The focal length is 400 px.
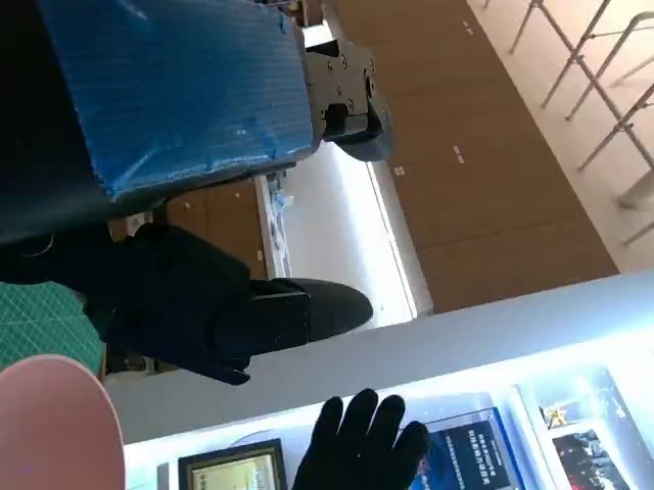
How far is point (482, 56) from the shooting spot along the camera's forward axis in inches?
95.37

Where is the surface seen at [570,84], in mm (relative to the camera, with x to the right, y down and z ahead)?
(1634, -1091, 2645)

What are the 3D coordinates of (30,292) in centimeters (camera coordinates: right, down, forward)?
(-31.7, 4.8, 42.5)

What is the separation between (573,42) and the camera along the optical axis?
8.982 ft

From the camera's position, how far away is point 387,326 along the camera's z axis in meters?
1.003

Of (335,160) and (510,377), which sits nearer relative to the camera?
(510,377)

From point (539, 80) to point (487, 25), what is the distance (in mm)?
624

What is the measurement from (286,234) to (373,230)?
18.29 inches

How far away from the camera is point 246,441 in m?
1.033

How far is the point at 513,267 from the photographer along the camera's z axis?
1811 millimetres

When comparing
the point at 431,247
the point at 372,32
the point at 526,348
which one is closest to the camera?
the point at 526,348

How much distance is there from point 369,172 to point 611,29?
2006mm

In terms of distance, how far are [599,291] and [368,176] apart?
141.1 cm

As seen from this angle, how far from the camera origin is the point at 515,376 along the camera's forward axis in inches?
41.93

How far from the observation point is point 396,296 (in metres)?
1.971

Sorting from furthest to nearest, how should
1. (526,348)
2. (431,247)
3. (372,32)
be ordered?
(372,32), (431,247), (526,348)

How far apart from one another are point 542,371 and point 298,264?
1.262 m

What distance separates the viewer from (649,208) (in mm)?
2206

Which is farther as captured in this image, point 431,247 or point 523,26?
point 523,26

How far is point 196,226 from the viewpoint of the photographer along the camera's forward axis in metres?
1.964

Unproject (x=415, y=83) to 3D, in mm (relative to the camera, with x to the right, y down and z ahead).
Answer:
(529, -971, 2353)

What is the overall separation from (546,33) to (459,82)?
1129 mm

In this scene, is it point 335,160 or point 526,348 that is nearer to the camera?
point 526,348
